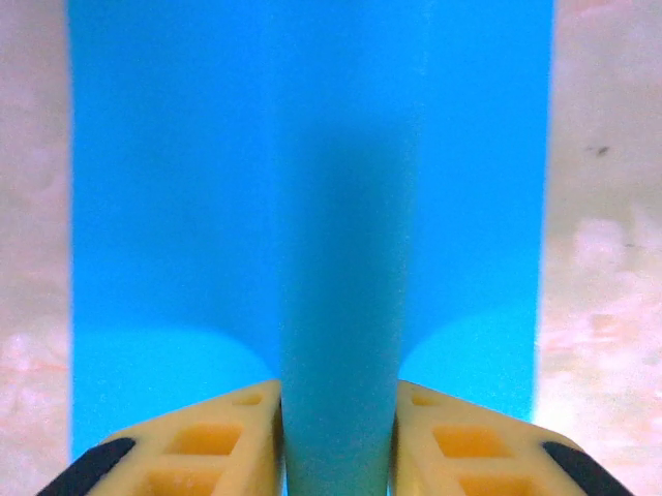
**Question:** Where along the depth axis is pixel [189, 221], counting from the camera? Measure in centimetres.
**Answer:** 10.2

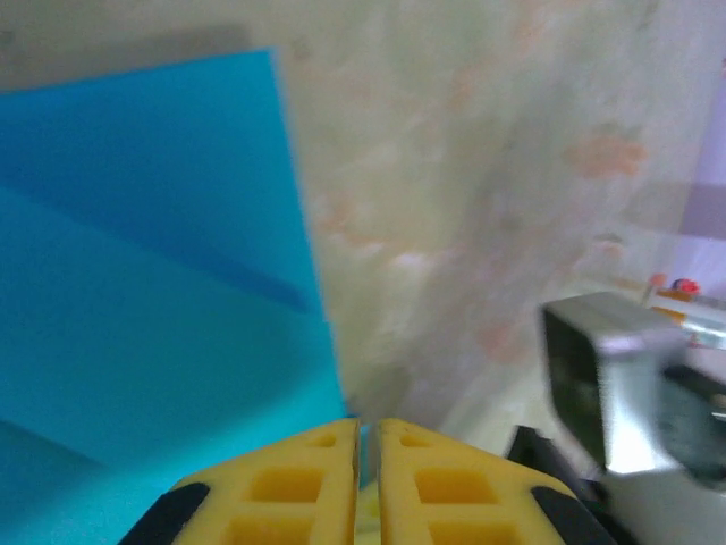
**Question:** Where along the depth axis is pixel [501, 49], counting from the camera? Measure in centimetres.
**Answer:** 15.7

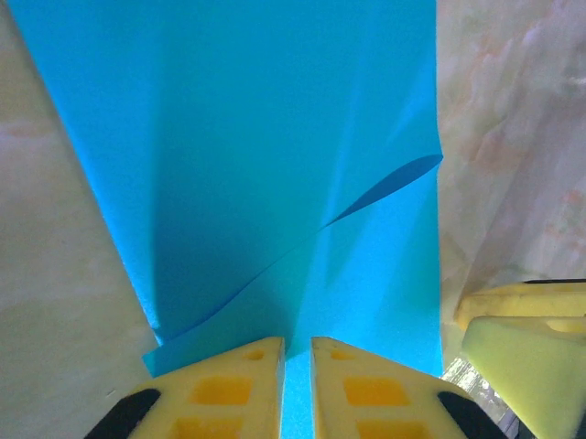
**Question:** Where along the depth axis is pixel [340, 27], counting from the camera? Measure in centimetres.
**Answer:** 8.1

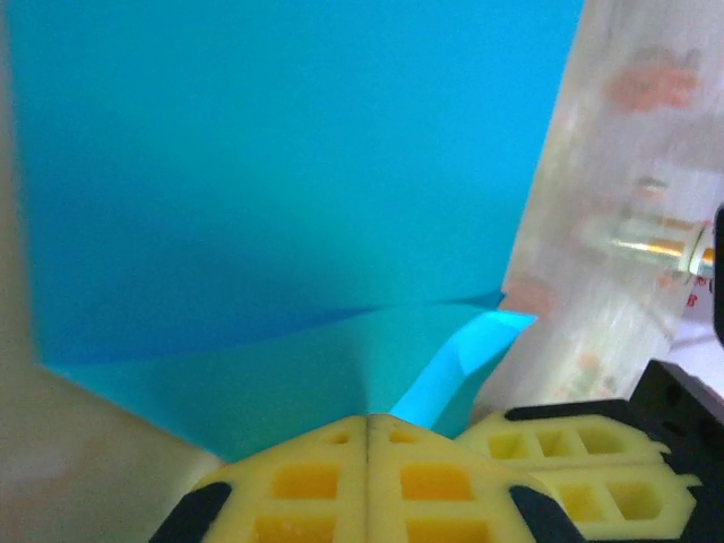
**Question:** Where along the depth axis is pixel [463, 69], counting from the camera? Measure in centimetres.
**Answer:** 8.3

